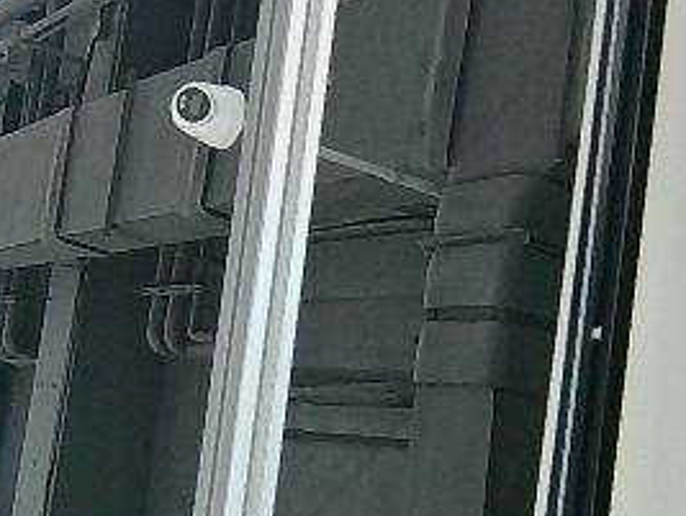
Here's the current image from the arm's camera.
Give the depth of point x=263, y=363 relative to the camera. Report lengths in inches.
Roughly 44.2 in from the viewpoint.

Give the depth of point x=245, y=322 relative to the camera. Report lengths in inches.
Roughly 43.9 in from the viewpoint.

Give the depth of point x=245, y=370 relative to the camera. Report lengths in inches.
Roughly 44.0 in from the viewpoint.

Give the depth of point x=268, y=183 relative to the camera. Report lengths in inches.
Roughly 45.9 in from the viewpoint.

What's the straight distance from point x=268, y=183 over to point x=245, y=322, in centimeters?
Roughly 14.6 cm in a straight line.

